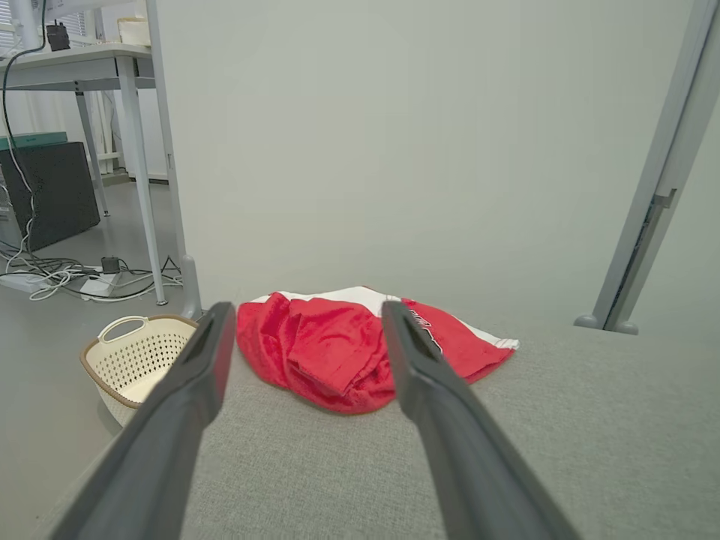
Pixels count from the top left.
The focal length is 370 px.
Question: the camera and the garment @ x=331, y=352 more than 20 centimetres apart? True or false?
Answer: True

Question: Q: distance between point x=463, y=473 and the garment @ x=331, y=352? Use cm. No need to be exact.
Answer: 27

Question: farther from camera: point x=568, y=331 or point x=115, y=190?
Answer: point x=115, y=190

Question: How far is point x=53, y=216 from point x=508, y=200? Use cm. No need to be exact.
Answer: 193

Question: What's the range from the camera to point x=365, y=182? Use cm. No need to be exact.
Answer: 81

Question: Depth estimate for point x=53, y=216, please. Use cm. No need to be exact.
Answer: 158

